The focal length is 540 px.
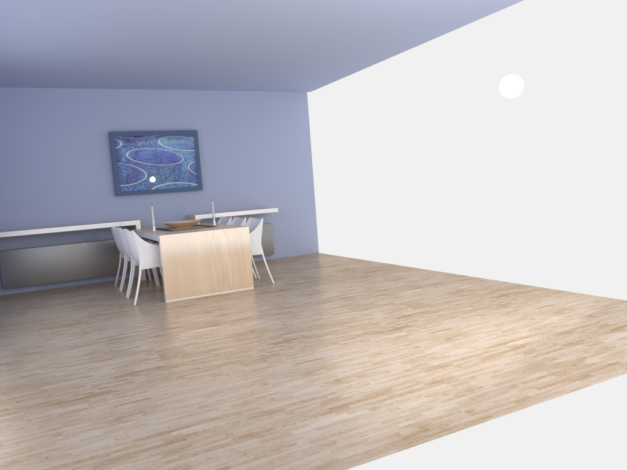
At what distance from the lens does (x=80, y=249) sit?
24.5ft

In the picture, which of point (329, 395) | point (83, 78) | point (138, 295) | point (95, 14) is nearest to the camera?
point (329, 395)

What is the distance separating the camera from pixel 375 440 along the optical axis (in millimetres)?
2323

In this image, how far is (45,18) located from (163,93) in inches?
133

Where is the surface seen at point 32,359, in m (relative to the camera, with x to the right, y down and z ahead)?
(-2.05, 0.91, 3.97)

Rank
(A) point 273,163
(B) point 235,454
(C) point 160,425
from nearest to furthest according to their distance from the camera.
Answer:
(B) point 235,454
(C) point 160,425
(A) point 273,163

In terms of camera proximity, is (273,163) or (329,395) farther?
(273,163)

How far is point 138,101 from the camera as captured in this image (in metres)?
7.82

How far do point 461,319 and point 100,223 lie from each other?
525cm

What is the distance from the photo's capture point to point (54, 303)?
625 centimetres

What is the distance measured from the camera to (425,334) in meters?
3.87

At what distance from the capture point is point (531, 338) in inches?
142

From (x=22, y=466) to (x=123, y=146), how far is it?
598 centimetres

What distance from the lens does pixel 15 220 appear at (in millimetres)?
7173

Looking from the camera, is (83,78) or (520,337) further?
(83,78)

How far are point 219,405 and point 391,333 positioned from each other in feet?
5.10

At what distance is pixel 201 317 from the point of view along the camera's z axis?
195 inches

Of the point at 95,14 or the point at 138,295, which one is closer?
the point at 95,14

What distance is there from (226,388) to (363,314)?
1790 millimetres

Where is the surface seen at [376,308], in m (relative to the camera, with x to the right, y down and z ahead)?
(0.56, 0.65, 4.80)

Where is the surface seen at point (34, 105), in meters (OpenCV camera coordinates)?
(-3.71, -1.72, 7.22)

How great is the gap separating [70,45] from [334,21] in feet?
8.68

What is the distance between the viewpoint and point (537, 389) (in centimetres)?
274
